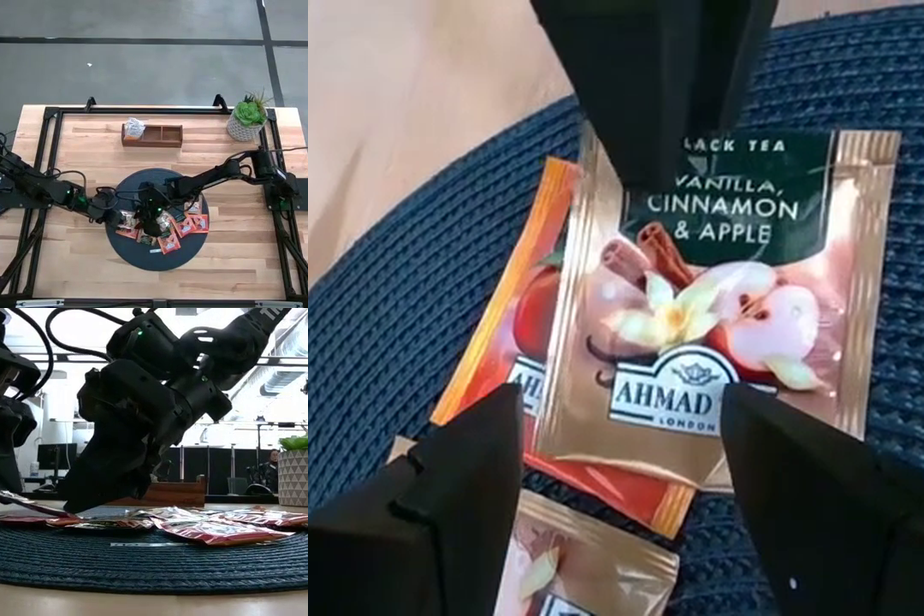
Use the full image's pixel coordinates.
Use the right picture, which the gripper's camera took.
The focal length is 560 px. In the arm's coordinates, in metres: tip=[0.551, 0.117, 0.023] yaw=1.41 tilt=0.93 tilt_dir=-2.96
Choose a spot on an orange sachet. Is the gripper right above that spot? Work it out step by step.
Orange sachet: at (519, 334)
Going straight down, the gripper lands at: (646, 414)
Offset right in the image ≈ -0.031 m
Offset up in the image ≈ 0.023 m
Image right, in the arm's axes = (cos(yaw), sin(yaw)) = (cos(1.41), sin(1.41)) = (0.160, 0.987)
Image up, in the arm's axes = (-sin(yaw), cos(yaw)) = (-0.987, 0.160)
Move = offset right × image right + offset up × image up = -0.031 × (0.160, 0.987) + 0.023 × (-0.987, 0.160) = (-0.028, -0.027) m
Goal = tip + move = (0.551, 0.117) + (-0.028, -0.027) = (0.523, 0.090) m
Length of the move = √((-0.028)² + (-0.027)²) = 0.039 m
Lined up (within 0.02 m)? 0.039 ≥ 0.02, so no
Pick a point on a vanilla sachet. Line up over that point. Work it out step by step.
Vanilla sachet: at (717, 317)
Going straight down, the gripper lands at: (646, 414)
Offset right in the image ≈ 0.016 m
Offset up in the image ≈ 0.019 m
Image right, in the arm's axes = (cos(yaw), sin(yaw)) = (cos(1.41), sin(1.41)) = (0.160, 0.987)
Image up, in the arm's axes = (-sin(yaw), cos(yaw)) = (-0.987, 0.160)
Move = offset right × image right + offset up × image up = 0.016 × (0.160, 0.987) + 0.019 × (-0.987, 0.160) = (-0.016, 0.019) m
Goal = tip + move = (0.551, 0.117) + (-0.016, 0.019) = (0.535, 0.136) m
Length of the move = √((-0.016)² + 0.019²) = 0.025 m
Lined up before the move (within 0.02 m)? 0.025 ≥ 0.02, so no
